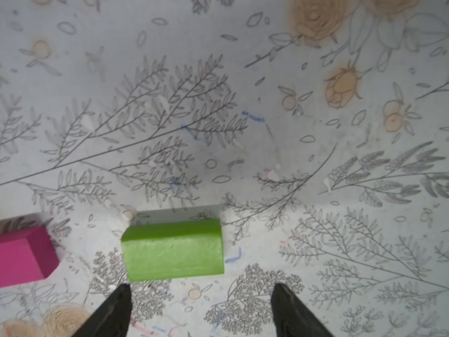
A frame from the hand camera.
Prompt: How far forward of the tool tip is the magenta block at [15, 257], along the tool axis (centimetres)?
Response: 2.5

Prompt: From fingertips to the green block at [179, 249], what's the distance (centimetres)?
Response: 3.1

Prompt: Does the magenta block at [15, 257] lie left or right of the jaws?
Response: left

